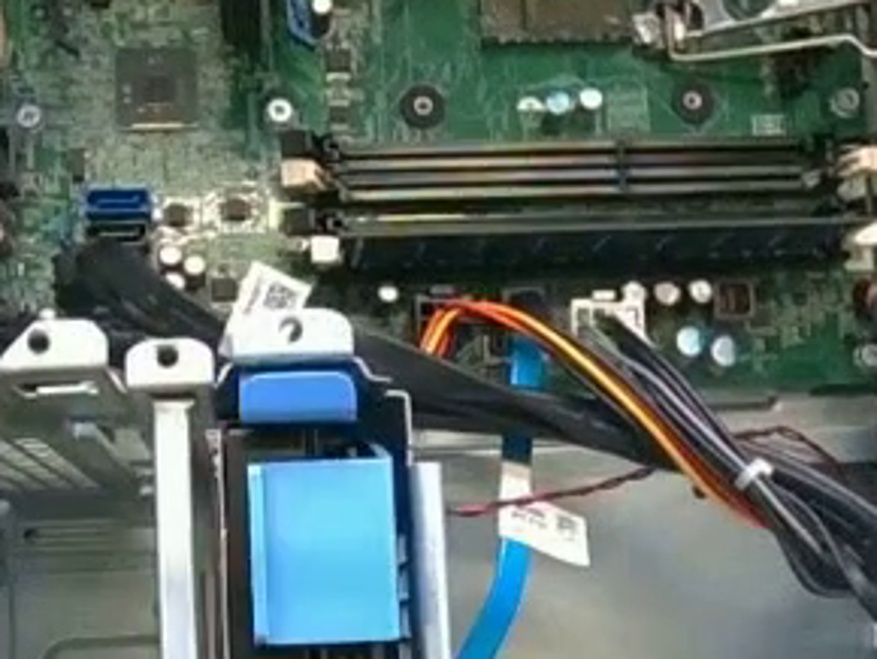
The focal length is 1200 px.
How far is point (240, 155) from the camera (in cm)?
32.0
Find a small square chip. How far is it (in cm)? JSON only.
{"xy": [152, 74], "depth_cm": 32.0}
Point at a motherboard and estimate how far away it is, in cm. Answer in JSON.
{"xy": [322, 40], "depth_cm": 32.5}
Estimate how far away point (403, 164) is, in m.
0.316
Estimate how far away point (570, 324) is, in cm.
31.1
